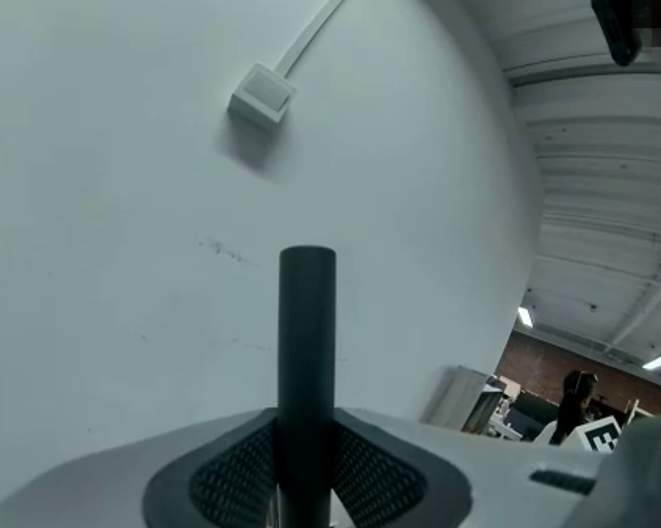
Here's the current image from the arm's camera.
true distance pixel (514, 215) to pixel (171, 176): 158.4 centimetres
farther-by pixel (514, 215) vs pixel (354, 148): 69.7 centimetres
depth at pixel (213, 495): 4.2 centimetres
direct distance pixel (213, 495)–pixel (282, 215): 42.7 centimetres
